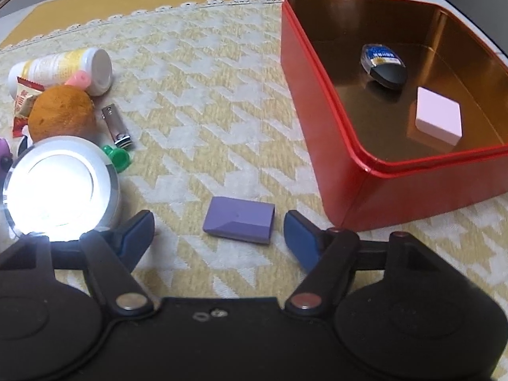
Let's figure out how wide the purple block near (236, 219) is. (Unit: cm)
2.2 centimeters
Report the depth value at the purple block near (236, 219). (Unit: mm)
156 millimeters
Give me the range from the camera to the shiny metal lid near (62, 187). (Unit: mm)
152 millimeters
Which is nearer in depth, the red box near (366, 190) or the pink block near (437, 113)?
the red box
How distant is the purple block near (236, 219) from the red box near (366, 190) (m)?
0.069 meters
